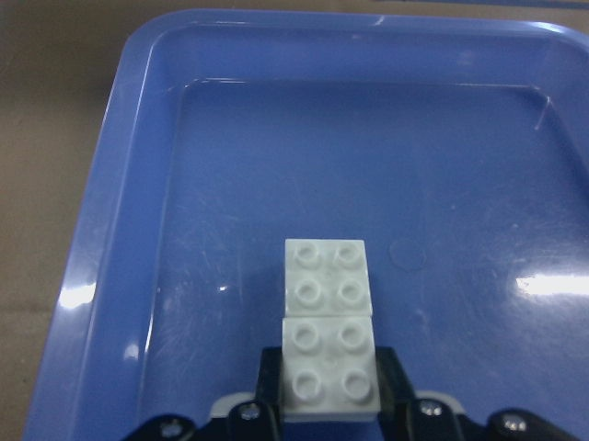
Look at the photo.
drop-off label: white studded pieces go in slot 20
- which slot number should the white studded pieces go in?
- slot 20
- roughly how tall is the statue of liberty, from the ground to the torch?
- it's about 93 metres tall, counting the pedestal.
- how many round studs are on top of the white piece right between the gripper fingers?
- four studs
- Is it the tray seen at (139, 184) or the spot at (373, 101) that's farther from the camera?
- the spot at (373, 101)
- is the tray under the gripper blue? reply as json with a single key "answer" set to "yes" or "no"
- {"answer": "yes"}
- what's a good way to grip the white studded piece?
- gently, by its flat opposite sides
